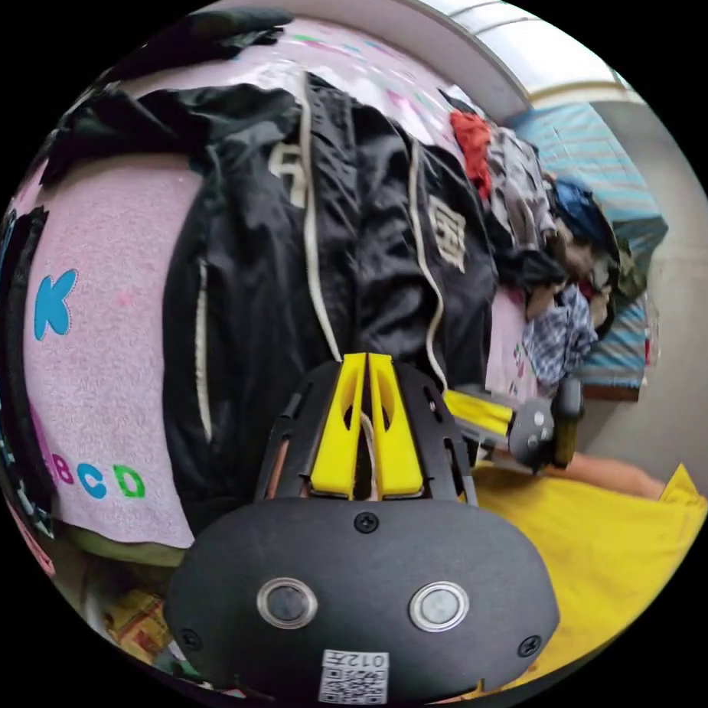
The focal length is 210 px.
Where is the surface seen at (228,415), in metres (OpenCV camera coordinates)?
(-0.111, 0.054, 0.167)

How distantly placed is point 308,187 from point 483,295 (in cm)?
32.9

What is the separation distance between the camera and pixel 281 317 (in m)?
0.191

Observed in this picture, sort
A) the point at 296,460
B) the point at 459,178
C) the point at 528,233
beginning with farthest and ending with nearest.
the point at 528,233
the point at 459,178
the point at 296,460

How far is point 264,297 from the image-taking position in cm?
18.2

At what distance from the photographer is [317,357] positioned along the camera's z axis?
20.7 centimetres

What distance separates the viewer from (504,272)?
0.423 meters

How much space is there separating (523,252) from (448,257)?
0.422 metres

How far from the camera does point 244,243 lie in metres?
0.169

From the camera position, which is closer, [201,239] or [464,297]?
[201,239]

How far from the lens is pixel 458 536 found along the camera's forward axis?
3.9 cm

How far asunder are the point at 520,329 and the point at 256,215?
2.410 ft

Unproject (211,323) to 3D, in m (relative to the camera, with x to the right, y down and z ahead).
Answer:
(-0.123, -0.027, 0.162)

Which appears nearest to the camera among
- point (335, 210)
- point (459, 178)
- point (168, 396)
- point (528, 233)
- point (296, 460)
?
point (296, 460)

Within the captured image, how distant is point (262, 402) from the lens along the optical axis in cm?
18.2

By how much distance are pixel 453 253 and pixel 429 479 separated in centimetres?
37.6

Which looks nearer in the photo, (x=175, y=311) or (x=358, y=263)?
(x=175, y=311)

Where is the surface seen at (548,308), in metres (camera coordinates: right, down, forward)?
(0.713, -0.176, 0.585)

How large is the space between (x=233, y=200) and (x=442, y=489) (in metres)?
0.257

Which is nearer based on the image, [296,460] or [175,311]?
[296,460]

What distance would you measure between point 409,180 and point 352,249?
188 mm

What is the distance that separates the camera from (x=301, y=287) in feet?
0.664

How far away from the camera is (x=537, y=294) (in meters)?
0.583
